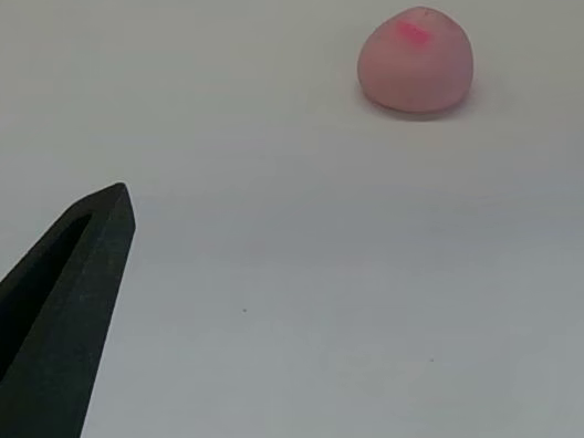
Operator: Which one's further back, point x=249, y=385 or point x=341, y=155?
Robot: Point x=341, y=155
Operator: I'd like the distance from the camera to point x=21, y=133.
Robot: 0.397 m
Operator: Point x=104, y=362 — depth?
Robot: 0.289 m
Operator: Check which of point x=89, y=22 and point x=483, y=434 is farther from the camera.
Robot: Point x=89, y=22
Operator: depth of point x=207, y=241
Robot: 0.332 m
